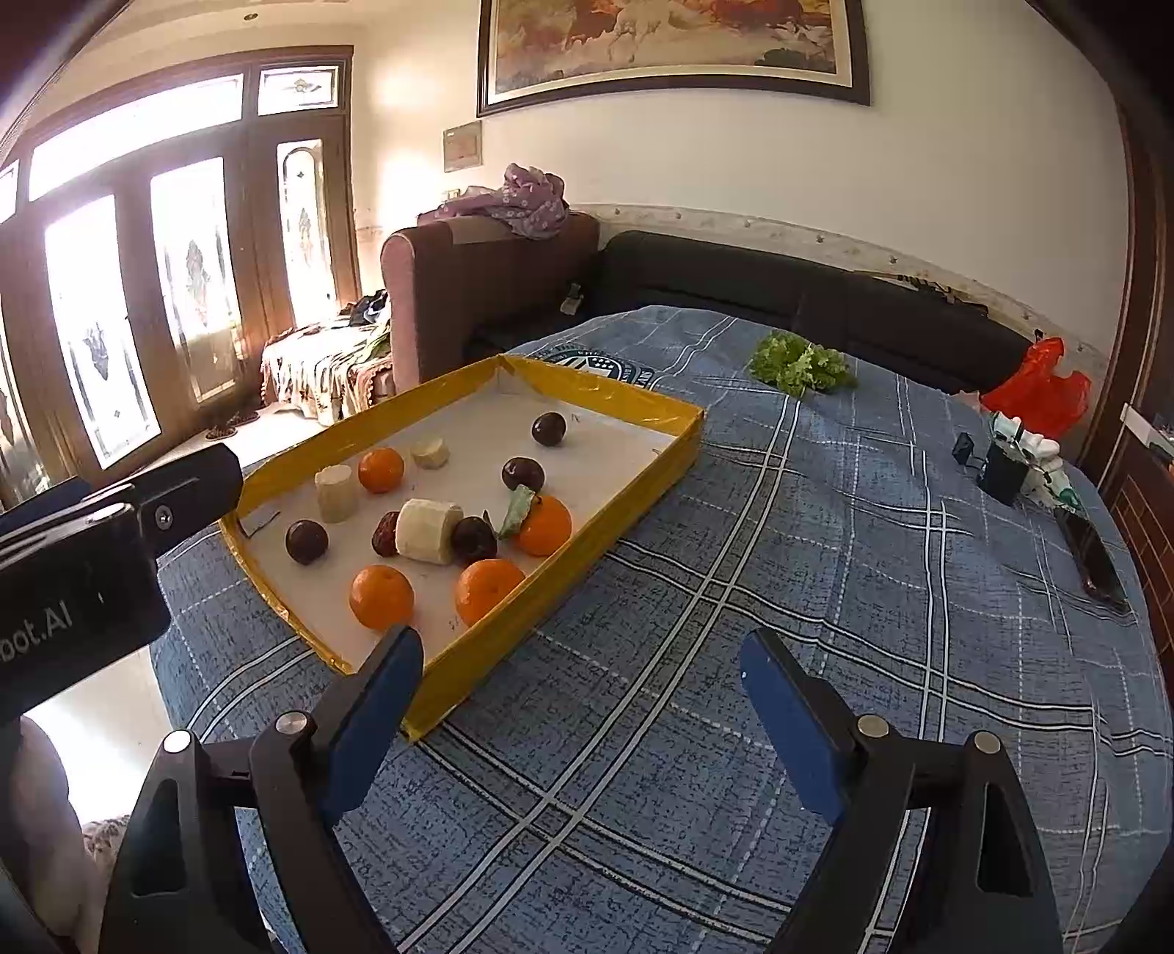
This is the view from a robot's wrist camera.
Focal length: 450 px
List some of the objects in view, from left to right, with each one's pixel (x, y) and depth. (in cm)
1. dark round fruit: [307, 541], 24.0 cm
2. banana piece: [336, 486], 26.8 cm
3. orange tangerine: [381, 598], 20.0 cm
4. orange tangerine: [381, 470], 30.0 cm
5. dark round fruit: [383, 539], 25.1 cm
6. banana piece: [424, 528], 23.8 cm
7. banana piece: [432, 453], 32.8 cm
8. yellow cardboard tray: [449, 677], 16.8 cm
9. dark round fruit: [472, 539], 24.4 cm
10. orange tangerine: [484, 583], 20.5 cm
11. dark round fruit: [517, 471], 30.2 cm
12. purple cloth: [530, 201], 125.1 cm
13. orange tangerine: [548, 524], 25.2 cm
14. dark round fruit: [549, 428], 35.8 cm
15. green lettuce: [786, 361], 53.1 cm
16. black sofa: [933, 341], 105.0 cm

